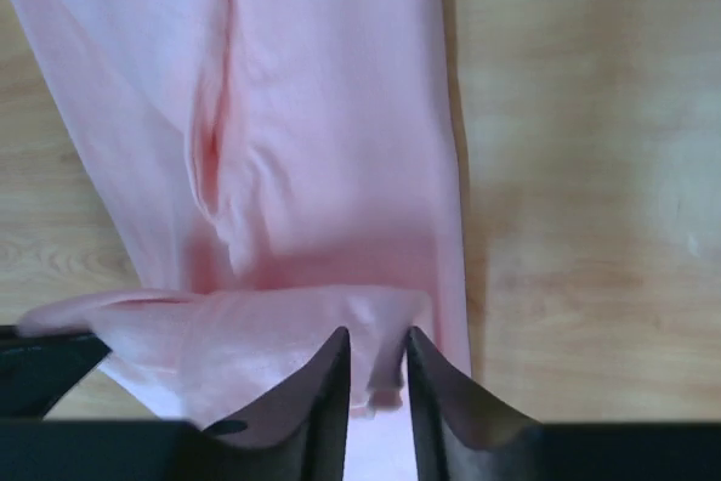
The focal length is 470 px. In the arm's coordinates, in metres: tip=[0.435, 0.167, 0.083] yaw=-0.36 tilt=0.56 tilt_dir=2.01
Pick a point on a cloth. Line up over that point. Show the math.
Cloth: pixel (260, 128)
Going straight down, the gripper lands at: (395, 316)
Error right in the picture ≈ -0.078 m
Error up in the picture ≈ 0.050 m
Picture right, in the arm's axes = (cos(yaw), sin(yaw)) = (cos(-0.36), sin(-0.36)) = (0.936, -0.352)
Picture up, in the arm's axes = (-sin(yaw), cos(yaw)) = (0.352, 0.936)
Move = error right × picture right + error up × picture up = -0.078 × (0.936, -0.352) + 0.050 × (0.352, 0.936) = (-0.055, 0.074) m
Target = tip + move = (0.435, 0.167) + (-0.055, 0.074) = (0.380, 0.241) m
Length of the move = √((-0.055)² + 0.074²) = 0.092 m
Already lined up (within 0.02 m)? 0.092 ≥ 0.02, so no
